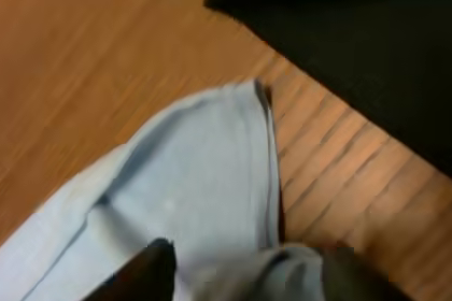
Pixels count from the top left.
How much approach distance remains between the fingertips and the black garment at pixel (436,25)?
roughly 0.065 meters
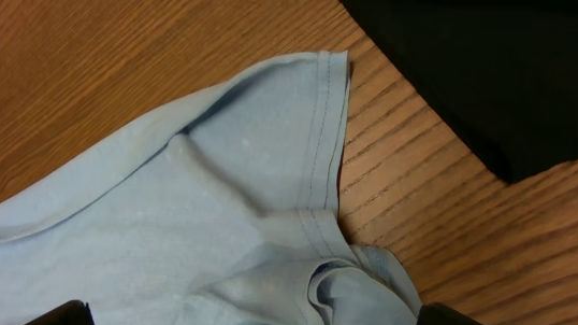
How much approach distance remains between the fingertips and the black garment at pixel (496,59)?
roughly 0.103 meters
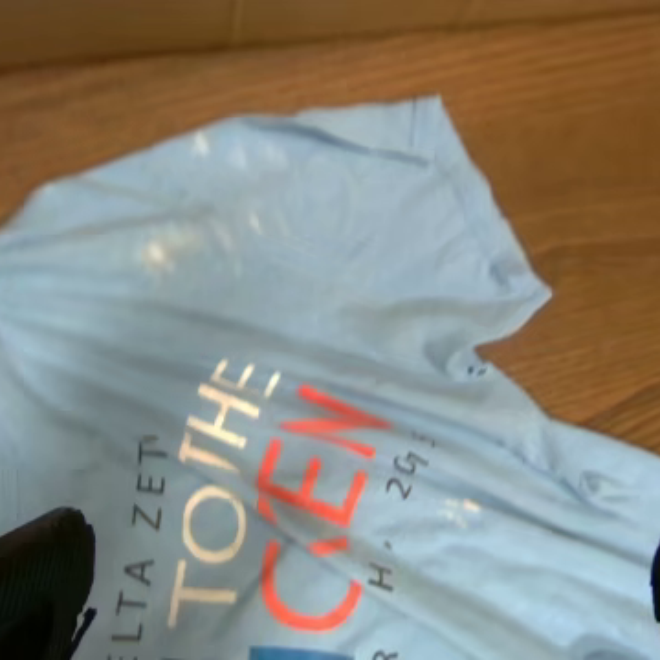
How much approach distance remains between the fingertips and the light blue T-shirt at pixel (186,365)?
roughly 0.203 meters
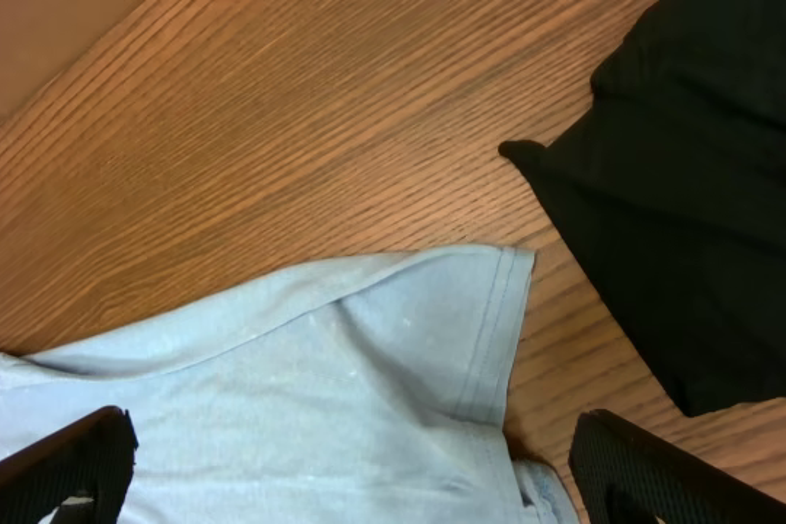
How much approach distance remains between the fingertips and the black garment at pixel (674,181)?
roughly 0.132 meters
